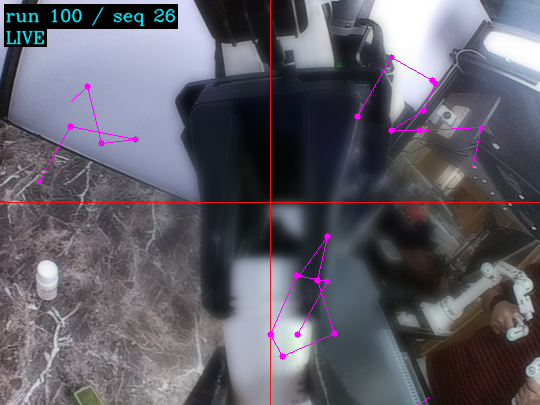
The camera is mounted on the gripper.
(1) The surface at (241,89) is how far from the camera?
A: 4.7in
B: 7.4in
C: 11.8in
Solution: A
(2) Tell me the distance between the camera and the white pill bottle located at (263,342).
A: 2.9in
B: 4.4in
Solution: A
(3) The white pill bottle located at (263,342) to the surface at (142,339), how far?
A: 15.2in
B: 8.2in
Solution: A
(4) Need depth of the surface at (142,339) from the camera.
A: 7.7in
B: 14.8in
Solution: B
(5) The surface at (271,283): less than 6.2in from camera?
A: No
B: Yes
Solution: B
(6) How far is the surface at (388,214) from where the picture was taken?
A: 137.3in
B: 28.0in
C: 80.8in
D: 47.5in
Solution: A
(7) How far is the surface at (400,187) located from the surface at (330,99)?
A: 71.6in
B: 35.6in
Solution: B
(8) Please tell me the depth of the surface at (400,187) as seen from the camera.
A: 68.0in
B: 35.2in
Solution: B
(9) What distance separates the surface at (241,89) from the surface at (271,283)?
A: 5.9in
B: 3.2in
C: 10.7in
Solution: B
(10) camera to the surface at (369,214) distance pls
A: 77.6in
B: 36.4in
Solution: B
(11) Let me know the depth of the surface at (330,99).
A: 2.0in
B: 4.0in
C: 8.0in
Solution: B
